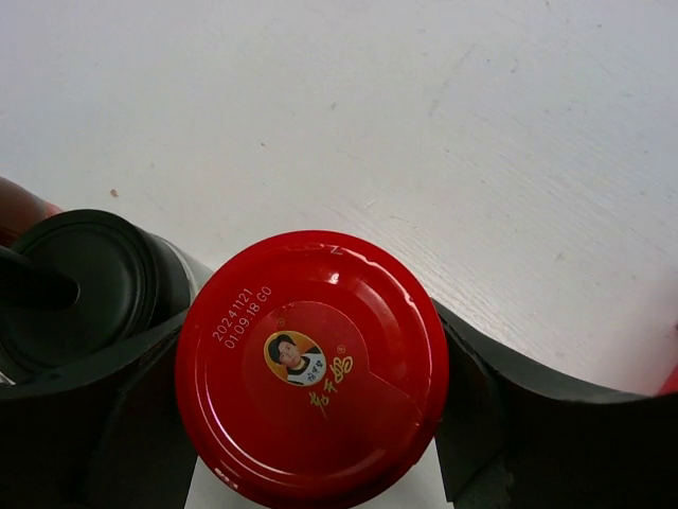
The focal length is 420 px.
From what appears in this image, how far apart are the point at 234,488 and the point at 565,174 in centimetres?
24.2

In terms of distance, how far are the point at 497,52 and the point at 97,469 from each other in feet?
0.988

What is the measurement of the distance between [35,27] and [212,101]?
0.530 ft

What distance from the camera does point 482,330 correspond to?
0.224m

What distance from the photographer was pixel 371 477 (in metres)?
0.089

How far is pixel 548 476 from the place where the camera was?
0.062 m

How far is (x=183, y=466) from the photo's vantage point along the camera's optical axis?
0.112 m

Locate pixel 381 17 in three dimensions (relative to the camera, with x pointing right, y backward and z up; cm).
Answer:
(2.9, -28.5, 16.9)

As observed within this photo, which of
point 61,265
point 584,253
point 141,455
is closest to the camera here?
point 141,455

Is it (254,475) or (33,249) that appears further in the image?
(33,249)

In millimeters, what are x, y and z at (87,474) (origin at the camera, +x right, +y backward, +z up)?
(-44, -71, -37)

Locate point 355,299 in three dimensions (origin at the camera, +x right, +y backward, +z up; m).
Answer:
(0.004, -0.101, -0.009)

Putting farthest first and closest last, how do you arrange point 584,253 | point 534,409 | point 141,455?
point 584,253 → point 141,455 → point 534,409

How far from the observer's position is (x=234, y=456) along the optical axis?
0.295 ft

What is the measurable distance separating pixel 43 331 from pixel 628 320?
26.3 centimetres

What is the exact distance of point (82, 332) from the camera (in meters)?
0.127

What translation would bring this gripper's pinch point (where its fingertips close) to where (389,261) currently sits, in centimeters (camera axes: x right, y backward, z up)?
(1.9, 4.6, 1.6)

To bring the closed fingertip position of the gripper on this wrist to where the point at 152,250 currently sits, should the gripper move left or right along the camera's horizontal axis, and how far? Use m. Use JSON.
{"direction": "left", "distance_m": 0.056}

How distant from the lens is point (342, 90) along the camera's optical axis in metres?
0.272

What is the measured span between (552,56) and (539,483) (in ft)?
0.927

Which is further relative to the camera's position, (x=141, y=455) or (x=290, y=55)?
(x=290, y=55)

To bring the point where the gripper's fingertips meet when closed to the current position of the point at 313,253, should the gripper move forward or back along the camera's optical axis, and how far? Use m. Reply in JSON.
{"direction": "back", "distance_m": 0.046}

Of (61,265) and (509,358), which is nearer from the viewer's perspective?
(509,358)

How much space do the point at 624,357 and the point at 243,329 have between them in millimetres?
209

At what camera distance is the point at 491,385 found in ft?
0.261

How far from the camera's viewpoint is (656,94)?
253mm

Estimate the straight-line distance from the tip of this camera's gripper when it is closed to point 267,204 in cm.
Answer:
12.2
